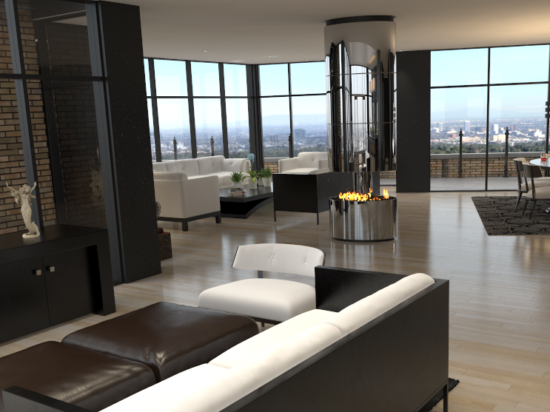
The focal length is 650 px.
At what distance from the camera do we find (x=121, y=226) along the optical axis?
6.60 meters

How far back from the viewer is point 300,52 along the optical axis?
12.2 m

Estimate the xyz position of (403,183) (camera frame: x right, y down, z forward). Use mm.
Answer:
(2564, -442, 13040)

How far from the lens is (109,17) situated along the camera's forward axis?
21.0 ft

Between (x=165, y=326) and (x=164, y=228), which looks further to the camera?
(x=164, y=228)

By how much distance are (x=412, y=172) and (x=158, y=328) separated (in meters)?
10.0

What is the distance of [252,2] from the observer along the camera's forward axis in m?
6.70

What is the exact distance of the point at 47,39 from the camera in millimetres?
5985

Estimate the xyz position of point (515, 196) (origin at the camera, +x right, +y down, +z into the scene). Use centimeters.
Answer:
(436, -18, 1171)

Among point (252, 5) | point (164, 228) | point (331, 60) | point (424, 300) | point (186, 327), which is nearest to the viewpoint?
point (424, 300)

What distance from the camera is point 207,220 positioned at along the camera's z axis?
416 inches

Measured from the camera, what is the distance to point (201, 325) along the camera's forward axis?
3.69m

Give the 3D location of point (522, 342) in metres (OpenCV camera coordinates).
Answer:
(1.74, 0.96, 4.47)

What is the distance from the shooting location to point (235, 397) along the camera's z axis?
2.03m

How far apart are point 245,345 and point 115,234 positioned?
3746 millimetres

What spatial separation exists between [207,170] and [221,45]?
315cm

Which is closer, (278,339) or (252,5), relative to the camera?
(278,339)

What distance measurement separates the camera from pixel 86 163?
6.36 metres

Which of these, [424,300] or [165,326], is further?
[165,326]

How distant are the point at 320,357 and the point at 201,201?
766 centimetres

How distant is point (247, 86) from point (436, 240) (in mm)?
7656

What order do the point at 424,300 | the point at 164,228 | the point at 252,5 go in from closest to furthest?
the point at 424,300, the point at 252,5, the point at 164,228

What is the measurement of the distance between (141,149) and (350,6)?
269 centimetres
